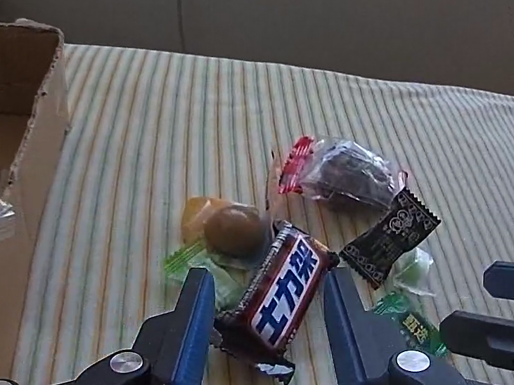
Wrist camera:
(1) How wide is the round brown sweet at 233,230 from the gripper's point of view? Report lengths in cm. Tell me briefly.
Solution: My estimate is 3.0 cm.
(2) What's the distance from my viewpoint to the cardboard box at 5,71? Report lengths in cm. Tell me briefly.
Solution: I'd say 21.4 cm.
